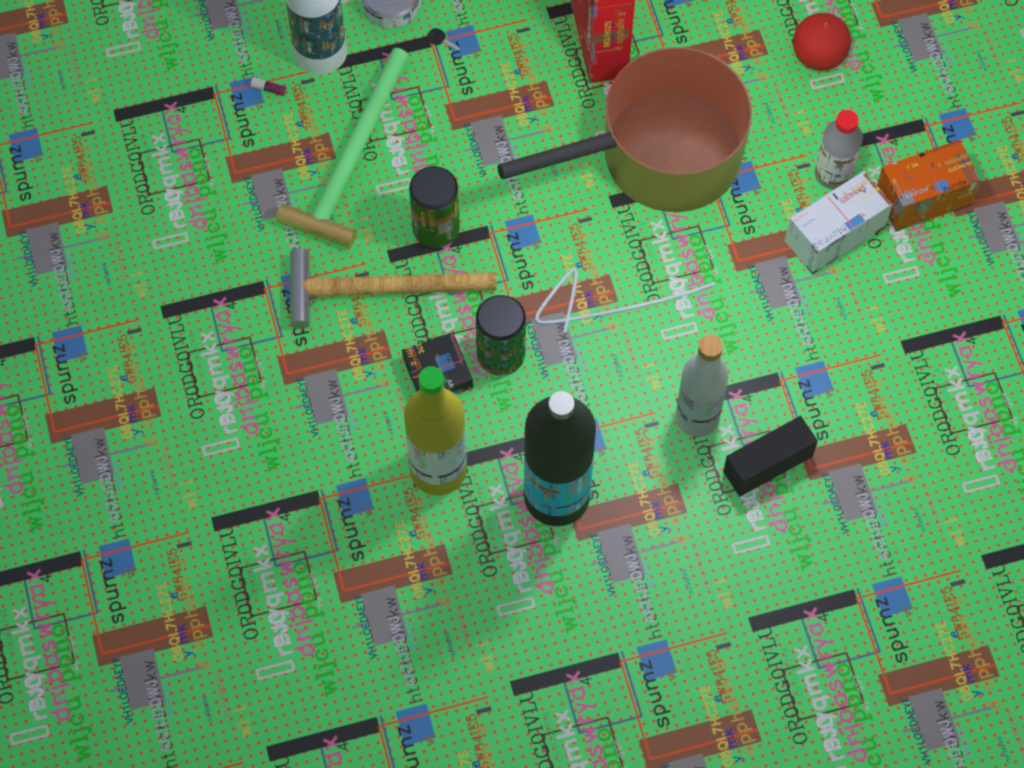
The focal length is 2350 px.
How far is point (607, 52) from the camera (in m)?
3.281
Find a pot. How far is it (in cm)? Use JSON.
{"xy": [666, 131], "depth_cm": 331.6}
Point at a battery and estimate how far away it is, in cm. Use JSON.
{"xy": [268, 86], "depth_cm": 333.4}
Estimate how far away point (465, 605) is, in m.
3.041
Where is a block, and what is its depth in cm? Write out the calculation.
Pixel: (770, 456)
Endpoints: (728, 479), (812, 432)
Apparent span = sqrt((812 - 728)^2 + (479 - 432)^2) = 96 px
Physical span: about 12.5 cm
Depth = focal length * physical span / apparent span = 2350 * 12.5 / 96 = 306.0 cm
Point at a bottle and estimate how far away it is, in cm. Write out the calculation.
Pixel: (435, 436)
Endpoints: (406, 432), (464, 429)
Apparent span = sqrt((464 - 406)^2 + (432 - 429)^2) = 58 px
Physical span: about 7.4 cm
Depth = focal length * physical span / apparent span = 2350 * 7.4 / 58 = 299.8 cm
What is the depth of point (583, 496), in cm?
302.3
